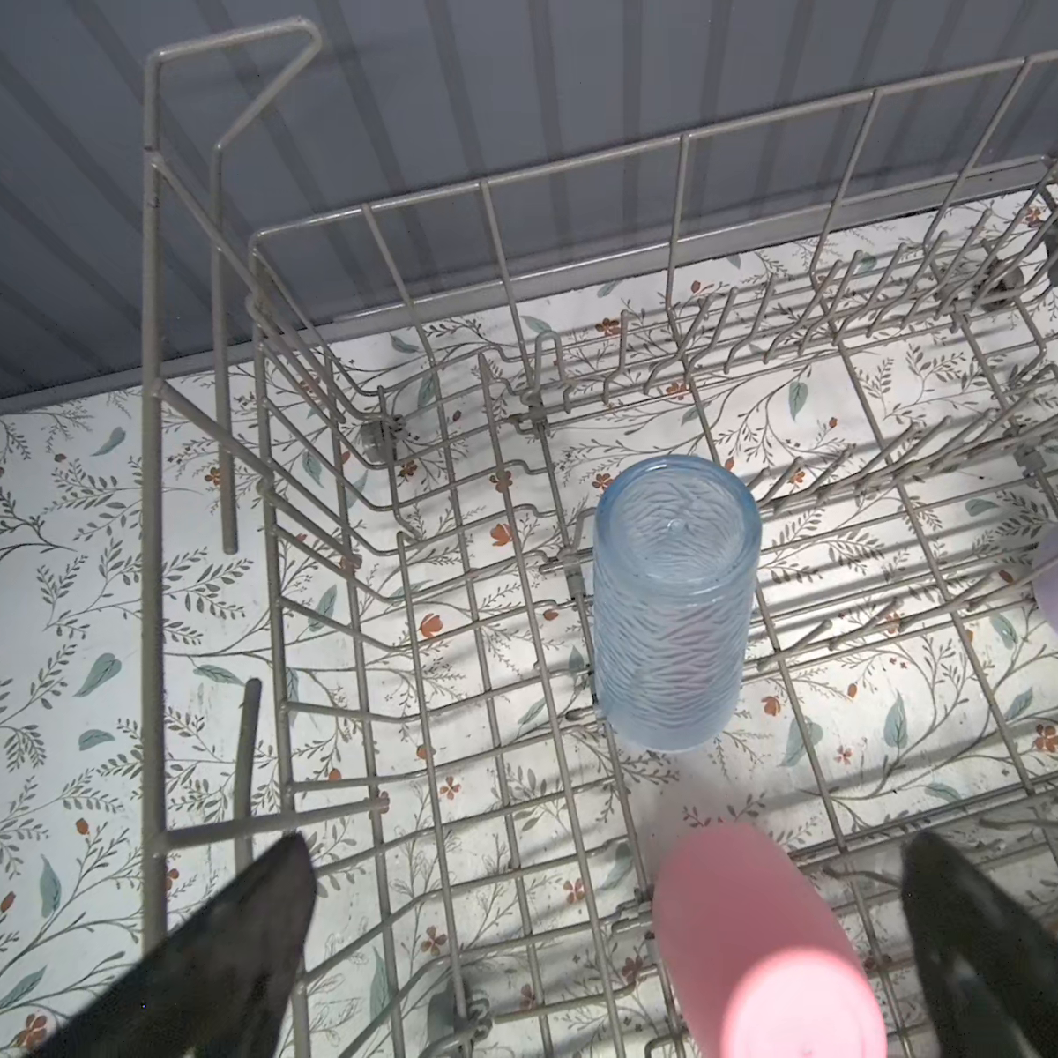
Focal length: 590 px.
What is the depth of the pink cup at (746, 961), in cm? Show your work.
Physical size ≈ 7.0 cm
Edge pixels: (674, 990), (840, 924)
Apparent size = √((840 - 674)² + (990 - 924)²) = 179 px
Depth = focal length × physical size / apparent size = 590 × 7.0 / 179 = 23.1 cm
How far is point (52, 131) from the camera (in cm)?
33.7
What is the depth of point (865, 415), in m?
0.440
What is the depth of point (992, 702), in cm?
36.9
